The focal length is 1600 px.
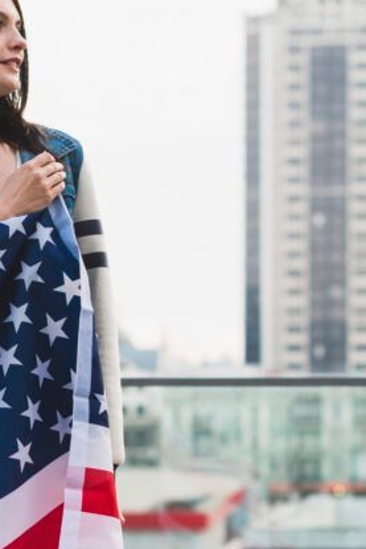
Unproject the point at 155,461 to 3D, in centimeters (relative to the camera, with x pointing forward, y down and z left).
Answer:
(440, 52, 8)

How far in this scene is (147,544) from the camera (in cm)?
517

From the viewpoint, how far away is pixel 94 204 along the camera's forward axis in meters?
2.53

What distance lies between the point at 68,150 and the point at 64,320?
1.04 ft

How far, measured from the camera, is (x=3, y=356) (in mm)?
2323

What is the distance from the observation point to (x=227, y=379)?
381 centimetres

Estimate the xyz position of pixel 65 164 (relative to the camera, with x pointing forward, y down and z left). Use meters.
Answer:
(2.51, -0.17, 0.18)

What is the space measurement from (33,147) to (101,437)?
0.49m

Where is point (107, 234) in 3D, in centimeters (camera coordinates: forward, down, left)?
(257, -6, 12)

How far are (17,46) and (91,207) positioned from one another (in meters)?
0.27

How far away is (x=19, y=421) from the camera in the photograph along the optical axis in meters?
2.31

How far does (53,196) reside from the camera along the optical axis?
235cm

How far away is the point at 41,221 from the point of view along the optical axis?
235 cm

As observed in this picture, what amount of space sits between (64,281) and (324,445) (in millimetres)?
2170

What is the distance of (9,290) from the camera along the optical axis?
2.34 m

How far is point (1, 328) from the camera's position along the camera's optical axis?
7.69ft
